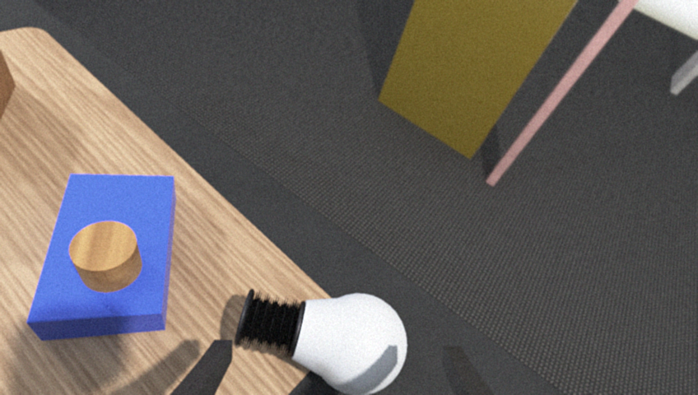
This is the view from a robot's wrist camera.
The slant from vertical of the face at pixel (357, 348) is 59°.
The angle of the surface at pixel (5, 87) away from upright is 0°.
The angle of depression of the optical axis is 48°.
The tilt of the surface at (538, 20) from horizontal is 90°.
